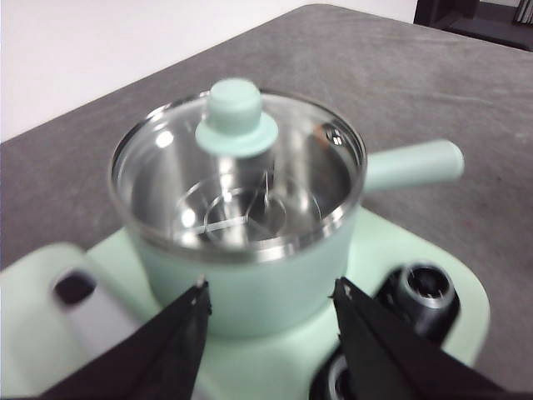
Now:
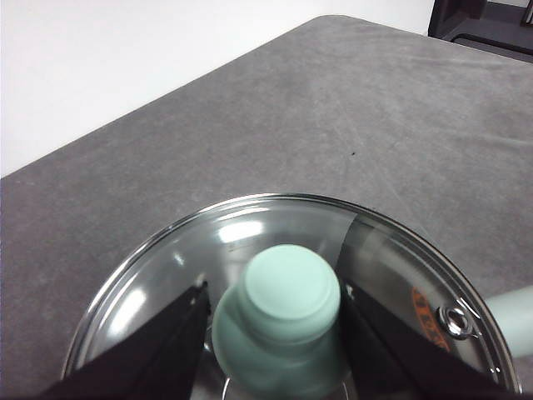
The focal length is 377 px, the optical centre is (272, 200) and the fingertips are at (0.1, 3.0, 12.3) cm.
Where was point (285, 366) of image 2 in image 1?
[237, 140]
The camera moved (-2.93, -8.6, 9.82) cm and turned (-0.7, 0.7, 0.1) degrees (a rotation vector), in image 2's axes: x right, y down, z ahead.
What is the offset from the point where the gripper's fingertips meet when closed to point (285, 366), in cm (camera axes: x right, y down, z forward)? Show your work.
In image 1: (237, 140)
Lens distortion: small
Without the rotation = (237, 140) rotated by (0.7, -0.7, -0.1) degrees = (232, 135)
Shift in y = 135 − 366 = -231 px
Pixels from centre = 135 − 200 = -65 px
Depth = (focal length × move down − pixels from centre × move ahead) ÷ shift = (377 × (-8.6) − (-65) × 9.82) ÷ (-231) = (-3242.2 − (-638.3)) ÷ (-231) = -2603.9 ÷ (-231) = 11.3 cm
Right of the camera = (x − centre x) × depth ÷ focal length = (285 − 272) × 11.3 ÷ 377 = 0.4 cm
Down from the camera = (y − centre y) × depth ÷ focal length = (366 − 200) × 11.3 ÷ 377 = 5.0 cm
Offset = (right, down, depth) − fingertips = (0.4, 5.0, 11.3) − (0.1, 3.0, 12.3) = (0.3, 2.0, -1.0) cm
Between the fingers? maybe
